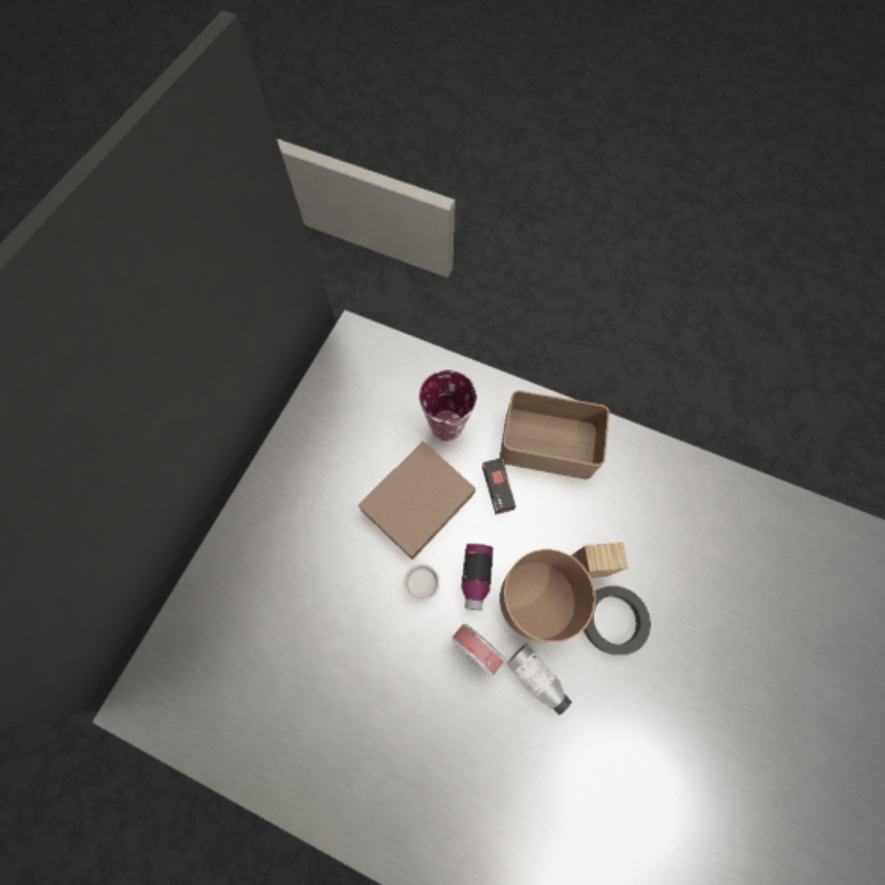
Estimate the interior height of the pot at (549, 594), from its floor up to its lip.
11 centimeters

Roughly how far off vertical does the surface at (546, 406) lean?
1°

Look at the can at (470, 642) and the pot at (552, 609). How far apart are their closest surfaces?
4 centimeters

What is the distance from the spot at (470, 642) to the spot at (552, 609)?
17 centimeters

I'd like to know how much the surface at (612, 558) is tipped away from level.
0°

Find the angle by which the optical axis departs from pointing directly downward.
21°

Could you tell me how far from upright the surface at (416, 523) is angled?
90°

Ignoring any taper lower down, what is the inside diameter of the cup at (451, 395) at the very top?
10 centimeters

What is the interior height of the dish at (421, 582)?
2 centimeters

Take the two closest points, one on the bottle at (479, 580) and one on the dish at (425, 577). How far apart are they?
3 centimeters

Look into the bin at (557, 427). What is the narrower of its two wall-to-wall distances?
11 centimeters

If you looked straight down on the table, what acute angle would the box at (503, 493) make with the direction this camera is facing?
14°

